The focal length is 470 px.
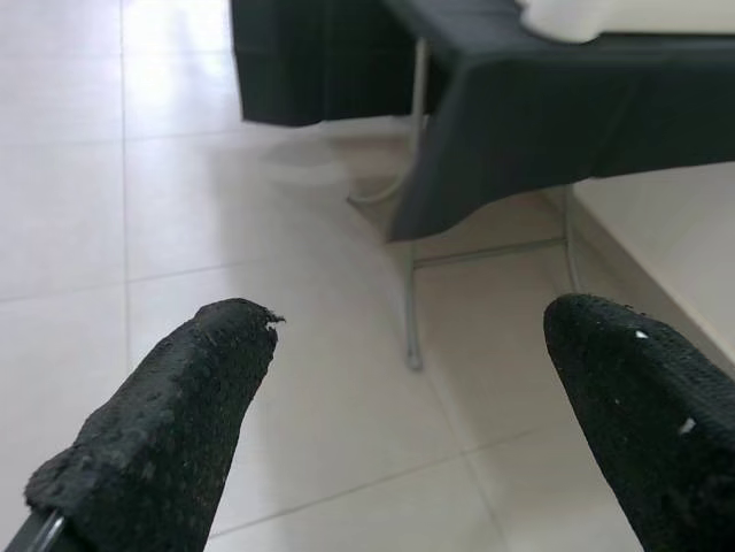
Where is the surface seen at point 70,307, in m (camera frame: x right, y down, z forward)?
(-0.616, 0.057, 0.952)

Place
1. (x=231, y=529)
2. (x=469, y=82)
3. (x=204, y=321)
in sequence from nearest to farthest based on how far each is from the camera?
(x=204, y=321) < (x=469, y=82) < (x=231, y=529)

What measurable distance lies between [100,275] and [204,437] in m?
1.102

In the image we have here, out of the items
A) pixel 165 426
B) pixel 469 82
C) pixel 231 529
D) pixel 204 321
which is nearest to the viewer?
pixel 165 426

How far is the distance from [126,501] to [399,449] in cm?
88.6

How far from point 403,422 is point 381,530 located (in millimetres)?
197

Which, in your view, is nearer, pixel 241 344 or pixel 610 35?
pixel 241 344

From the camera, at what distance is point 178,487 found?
63mm

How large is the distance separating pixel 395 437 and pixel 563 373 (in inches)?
33.55

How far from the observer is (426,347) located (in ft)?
3.425

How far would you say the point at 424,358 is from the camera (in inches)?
40.33

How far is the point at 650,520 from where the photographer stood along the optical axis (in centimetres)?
6.9

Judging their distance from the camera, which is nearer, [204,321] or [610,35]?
[204,321]

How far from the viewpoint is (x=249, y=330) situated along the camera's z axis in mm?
91

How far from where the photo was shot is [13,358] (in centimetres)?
86.8

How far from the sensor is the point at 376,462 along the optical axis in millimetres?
865

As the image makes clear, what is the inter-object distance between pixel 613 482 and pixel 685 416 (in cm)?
2.3

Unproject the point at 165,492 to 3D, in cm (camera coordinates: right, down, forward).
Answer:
(-2.7, 2.8, 6.1)

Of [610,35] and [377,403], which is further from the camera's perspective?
[377,403]

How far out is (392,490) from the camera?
0.839 meters

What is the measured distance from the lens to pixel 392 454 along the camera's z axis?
0.878m

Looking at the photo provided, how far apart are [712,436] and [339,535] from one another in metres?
0.839

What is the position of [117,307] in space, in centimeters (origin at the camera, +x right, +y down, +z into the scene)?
(-53.0, 5.9, 97.1)
